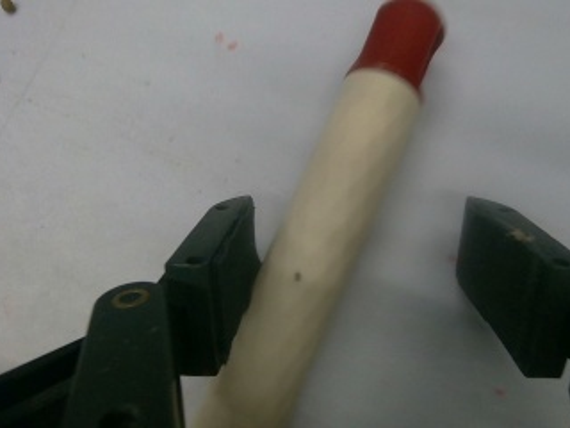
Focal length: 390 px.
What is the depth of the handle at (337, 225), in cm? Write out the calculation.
True size ≈ 2.2 cm
Edges: (291, 206), (364, 237)
Size in pixels = sqrt((364 - 291)^2 + (237 - 206)^2) = 79 px
Distance = focal length * true size / size in pixels = 390 * 2.2 / 79 = 10.9 cm
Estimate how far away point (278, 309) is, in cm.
9.8
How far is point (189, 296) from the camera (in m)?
0.068
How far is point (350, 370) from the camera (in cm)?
10.8
